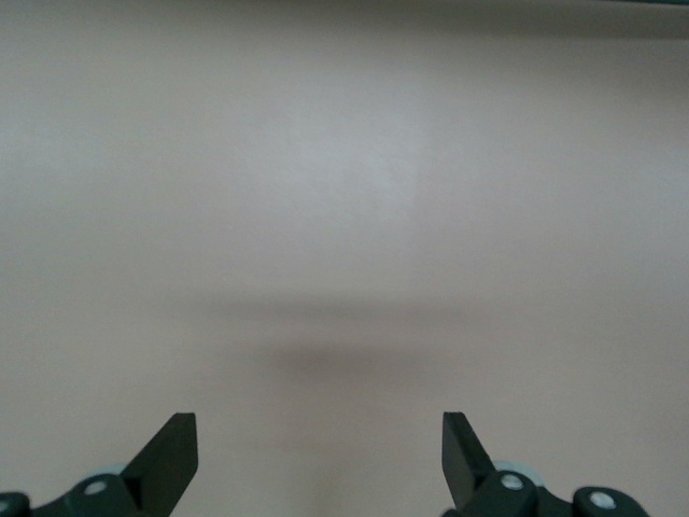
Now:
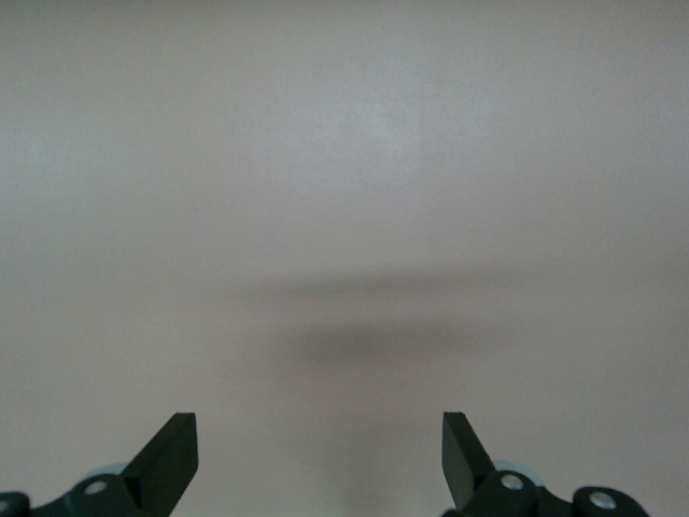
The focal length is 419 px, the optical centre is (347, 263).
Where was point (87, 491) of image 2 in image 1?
on the gripper
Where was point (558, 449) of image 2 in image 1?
hidden
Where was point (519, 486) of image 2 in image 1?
on the gripper
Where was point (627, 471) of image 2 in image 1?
hidden
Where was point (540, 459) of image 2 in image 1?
hidden
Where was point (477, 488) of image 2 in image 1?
on the gripper
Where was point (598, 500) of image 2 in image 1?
on the gripper
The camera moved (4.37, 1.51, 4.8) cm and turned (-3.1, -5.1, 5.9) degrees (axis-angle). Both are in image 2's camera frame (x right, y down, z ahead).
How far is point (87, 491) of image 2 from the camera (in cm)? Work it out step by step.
Same point in image 1: it moves with the camera, so can't triangulate
Depth ≈ 10.2 cm
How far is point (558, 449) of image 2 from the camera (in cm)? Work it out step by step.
Same point in image 1: hidden, so can't triangulate
Depth ≈ 59.9 cm
